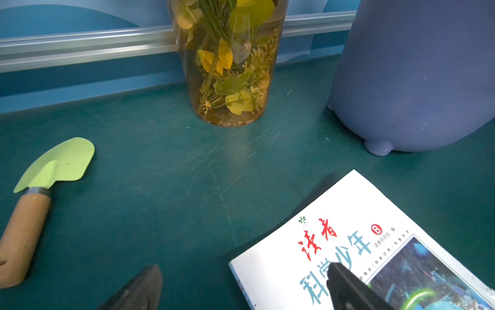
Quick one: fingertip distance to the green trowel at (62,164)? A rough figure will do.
25 cm

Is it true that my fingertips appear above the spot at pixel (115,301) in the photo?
Yes

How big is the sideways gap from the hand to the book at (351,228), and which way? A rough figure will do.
Right: 11 cm

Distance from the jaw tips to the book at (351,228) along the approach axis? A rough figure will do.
7 cm

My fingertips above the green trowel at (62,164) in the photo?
No

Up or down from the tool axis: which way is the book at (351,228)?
Down

